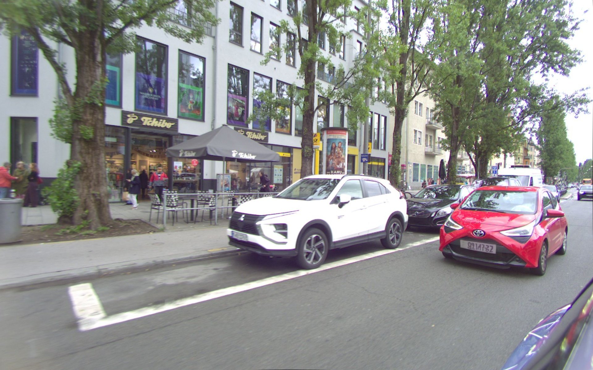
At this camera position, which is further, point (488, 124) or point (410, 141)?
point (410, 141)

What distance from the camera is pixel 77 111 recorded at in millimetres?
7412

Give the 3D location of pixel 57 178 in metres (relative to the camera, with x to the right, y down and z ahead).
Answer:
(-5.64, -0.06, 7.38)

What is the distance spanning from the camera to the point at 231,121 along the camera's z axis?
18482 mm

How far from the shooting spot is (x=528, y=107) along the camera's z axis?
2627cm

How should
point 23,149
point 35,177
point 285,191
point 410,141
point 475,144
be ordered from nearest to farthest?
1. point 285,191
2. point 35,177
3. point 23,149
4. point 475,144
5. point 410,141

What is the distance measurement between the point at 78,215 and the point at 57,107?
251cm

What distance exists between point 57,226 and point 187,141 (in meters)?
4.21

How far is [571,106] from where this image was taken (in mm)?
22691

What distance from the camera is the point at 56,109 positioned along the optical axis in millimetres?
7197

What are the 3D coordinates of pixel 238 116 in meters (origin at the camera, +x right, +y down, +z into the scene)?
(-3.29, -3.88, 18.84)

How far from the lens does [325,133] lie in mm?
16211

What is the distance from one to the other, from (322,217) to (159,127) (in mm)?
12845

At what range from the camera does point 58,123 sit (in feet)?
24.1

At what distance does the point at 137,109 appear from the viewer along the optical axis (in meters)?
14.9

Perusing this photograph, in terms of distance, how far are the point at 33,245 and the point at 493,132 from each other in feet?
101

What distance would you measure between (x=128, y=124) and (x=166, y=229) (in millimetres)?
8747

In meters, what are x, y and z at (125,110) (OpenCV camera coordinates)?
(-7.87, -3.25, 14.49)

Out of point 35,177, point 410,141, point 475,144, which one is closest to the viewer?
point 35,177

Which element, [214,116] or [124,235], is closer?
[124,235]

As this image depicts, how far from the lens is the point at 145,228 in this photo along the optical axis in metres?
8.19

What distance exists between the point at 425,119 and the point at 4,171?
45088mm

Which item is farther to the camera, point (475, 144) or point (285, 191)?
point (475, 144)
